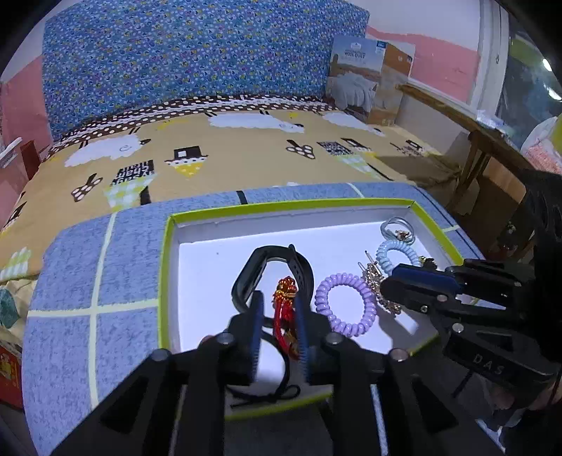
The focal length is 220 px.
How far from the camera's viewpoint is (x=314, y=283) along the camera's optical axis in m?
0.17

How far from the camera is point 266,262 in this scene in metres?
0.17

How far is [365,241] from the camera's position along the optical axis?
214 millimetres

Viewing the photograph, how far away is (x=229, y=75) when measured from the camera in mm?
883

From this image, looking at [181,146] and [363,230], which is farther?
[181,146]

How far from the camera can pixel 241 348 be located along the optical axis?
0.249ft

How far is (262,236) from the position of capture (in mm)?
202

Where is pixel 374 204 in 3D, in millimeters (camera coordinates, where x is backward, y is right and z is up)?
(-223, 108, 41)

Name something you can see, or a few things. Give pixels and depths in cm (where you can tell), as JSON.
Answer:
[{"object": "black watch band", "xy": [278, 270]}, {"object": "box", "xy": [369, 77], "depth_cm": 81.7}]

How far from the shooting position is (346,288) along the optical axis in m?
0.17

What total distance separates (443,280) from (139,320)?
8.75 inches

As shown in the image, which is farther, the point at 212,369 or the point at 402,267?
the point at 402,267

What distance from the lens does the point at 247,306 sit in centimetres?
13.8

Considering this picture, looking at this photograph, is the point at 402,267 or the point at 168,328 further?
the point at 402,267

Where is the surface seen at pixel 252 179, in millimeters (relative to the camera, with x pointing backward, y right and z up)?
(-408, -50, 120)

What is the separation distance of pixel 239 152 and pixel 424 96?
0.48 meters

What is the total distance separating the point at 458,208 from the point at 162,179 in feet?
3.80

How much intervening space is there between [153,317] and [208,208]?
13.0 cm
